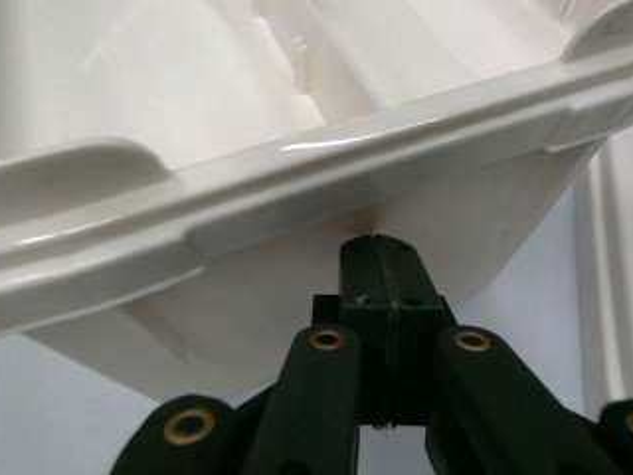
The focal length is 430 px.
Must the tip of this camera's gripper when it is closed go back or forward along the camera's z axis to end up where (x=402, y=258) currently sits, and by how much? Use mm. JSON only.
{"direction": "back", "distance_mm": 23}

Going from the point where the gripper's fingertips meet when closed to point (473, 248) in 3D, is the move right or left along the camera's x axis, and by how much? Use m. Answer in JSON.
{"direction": "right", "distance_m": 0.046}

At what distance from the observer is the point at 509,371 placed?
6.2 cm

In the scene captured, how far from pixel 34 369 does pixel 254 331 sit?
12.0 centimetres

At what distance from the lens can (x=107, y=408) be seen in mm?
179

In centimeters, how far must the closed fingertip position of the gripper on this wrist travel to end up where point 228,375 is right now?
8.2

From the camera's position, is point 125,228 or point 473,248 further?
point 473,248

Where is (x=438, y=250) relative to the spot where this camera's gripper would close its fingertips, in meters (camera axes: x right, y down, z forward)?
(0.028, -0.002, 0.029)

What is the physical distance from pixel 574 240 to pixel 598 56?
0.506 ft

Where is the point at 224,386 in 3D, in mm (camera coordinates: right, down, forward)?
(-36, 59, 171)

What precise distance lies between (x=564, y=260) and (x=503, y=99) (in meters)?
0.16

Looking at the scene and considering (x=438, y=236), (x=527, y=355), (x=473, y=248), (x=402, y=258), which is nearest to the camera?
(x=402, y=258)

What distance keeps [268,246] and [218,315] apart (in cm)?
3.1

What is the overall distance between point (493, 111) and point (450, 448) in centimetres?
5.9

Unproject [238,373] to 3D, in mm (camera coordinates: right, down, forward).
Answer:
(-30, 52, 166)

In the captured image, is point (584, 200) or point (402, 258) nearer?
point (402, 258)

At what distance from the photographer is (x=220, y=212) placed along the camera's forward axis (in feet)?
0.24

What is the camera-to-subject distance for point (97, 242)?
2.68 inches

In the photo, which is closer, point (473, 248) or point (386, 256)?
point (386, 256)

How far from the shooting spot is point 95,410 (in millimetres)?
179

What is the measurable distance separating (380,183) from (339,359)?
3.3 cm

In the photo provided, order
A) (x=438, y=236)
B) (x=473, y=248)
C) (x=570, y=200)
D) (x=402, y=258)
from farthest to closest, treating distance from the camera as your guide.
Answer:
(x=570, y=200) → (x=473, y=248) → (x=438, y=236) → (x=402, y=258)

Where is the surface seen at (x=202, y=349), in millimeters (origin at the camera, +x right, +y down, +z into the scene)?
(-34, 33, 128)

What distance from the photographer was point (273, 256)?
93mm

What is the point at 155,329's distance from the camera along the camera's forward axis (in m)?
0.10

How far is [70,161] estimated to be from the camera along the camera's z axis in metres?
0.06

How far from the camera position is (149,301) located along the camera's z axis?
92mm
